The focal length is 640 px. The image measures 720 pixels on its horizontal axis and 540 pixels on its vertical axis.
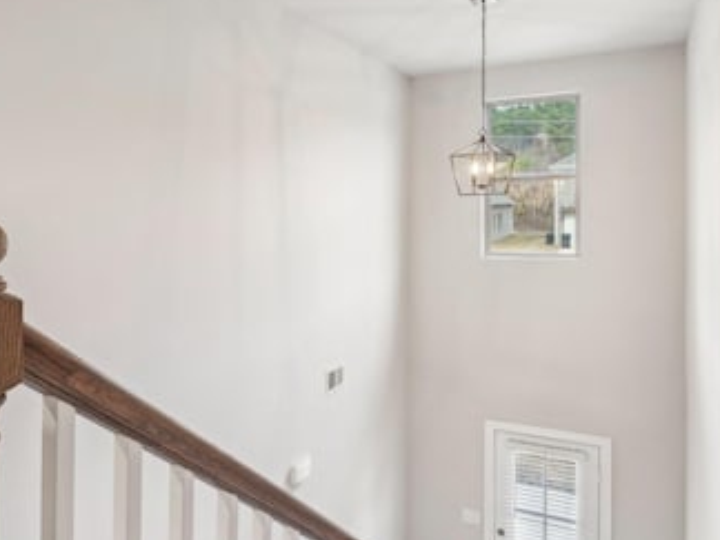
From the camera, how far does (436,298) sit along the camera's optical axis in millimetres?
5672

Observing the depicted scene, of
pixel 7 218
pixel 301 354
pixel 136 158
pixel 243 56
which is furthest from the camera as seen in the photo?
pixel 301 354

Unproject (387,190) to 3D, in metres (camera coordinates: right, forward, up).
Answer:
(0.22, 5.27, 0.68)

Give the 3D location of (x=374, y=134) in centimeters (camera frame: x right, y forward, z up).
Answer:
(10, 498, 108)

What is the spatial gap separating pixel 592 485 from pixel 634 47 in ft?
11.1

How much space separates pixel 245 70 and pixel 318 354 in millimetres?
1897

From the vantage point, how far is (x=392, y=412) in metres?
5.48

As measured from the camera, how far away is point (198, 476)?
1.11 m

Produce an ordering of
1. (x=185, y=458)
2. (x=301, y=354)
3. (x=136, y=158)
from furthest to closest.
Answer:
(x=301, y=354)
(x=136, y=158)
(x=185, y=458)

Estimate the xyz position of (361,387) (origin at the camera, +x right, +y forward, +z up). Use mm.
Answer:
(-5, 4891, -879)

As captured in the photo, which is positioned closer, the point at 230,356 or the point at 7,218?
the point at 7,218

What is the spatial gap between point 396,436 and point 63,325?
12.1ft

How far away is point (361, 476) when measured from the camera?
16.2ft

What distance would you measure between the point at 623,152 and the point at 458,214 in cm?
138

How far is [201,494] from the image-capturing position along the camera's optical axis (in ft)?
9.53

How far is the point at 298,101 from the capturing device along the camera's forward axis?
12.8ft

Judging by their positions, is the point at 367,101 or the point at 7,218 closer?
the point at 7,218

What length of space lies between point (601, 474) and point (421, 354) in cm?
168

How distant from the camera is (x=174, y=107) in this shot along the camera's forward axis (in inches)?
114

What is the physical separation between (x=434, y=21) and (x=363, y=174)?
127 centimetres

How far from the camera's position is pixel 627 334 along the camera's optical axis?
5007 mm

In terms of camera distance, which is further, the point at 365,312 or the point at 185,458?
the point at 365,312

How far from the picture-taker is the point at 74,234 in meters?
2.42
